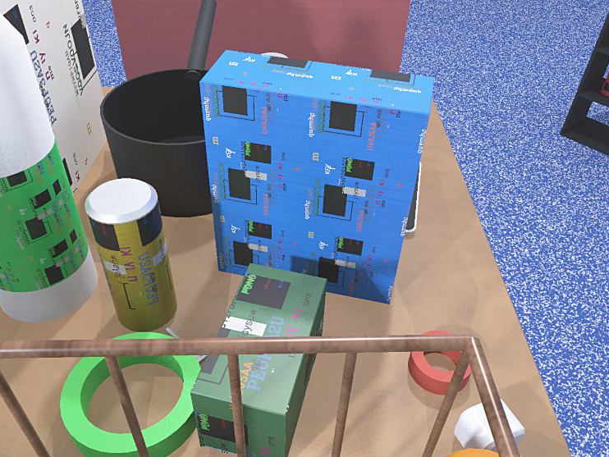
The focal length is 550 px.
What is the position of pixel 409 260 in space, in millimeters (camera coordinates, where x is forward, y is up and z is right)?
(561, -33, 108)

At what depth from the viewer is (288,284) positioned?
429 millimetres

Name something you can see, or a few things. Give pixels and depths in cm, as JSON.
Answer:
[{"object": "box", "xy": [262, 376], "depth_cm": 36.6}, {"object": "can", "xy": [133, 253], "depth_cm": 41.5}]

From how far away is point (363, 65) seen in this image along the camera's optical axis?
1.127m

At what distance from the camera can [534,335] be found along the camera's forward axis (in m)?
1.495

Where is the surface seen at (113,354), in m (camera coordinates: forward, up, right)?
(0.222, -0.052, -0.078)

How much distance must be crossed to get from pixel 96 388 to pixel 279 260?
0.189 m

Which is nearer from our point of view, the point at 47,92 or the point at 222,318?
the point at 222,318

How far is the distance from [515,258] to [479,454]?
1489 millimetres

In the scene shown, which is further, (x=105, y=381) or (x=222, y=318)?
(x=222, y=318)

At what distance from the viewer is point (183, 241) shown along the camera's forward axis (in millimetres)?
571

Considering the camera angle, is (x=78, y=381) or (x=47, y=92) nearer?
(x=78, y=381)

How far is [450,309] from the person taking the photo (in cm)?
51.3

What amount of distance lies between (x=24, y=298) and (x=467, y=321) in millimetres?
392

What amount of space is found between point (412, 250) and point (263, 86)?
0.840 feet

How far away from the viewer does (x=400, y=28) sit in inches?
42.43

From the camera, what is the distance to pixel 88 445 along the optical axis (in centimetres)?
37.7

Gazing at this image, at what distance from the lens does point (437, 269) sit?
1.815 feet
